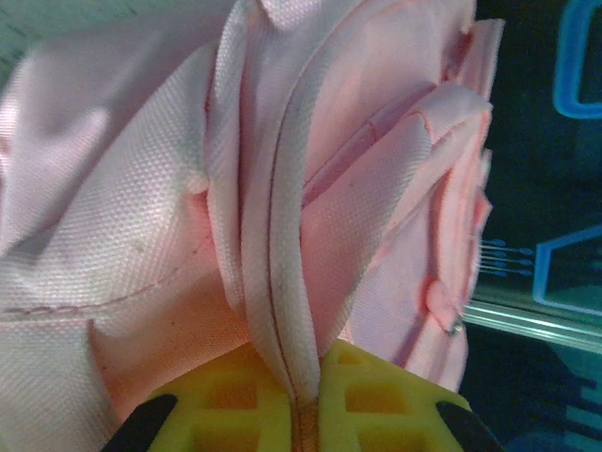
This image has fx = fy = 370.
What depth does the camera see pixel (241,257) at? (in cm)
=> 7.2 cm
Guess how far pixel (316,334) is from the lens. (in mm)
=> 79 mm
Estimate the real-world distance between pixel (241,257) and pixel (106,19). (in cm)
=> 12.6 cm
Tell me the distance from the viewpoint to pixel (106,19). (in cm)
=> 14.0 cm
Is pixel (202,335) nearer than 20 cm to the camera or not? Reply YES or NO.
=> YES
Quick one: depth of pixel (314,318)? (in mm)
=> 80 mm
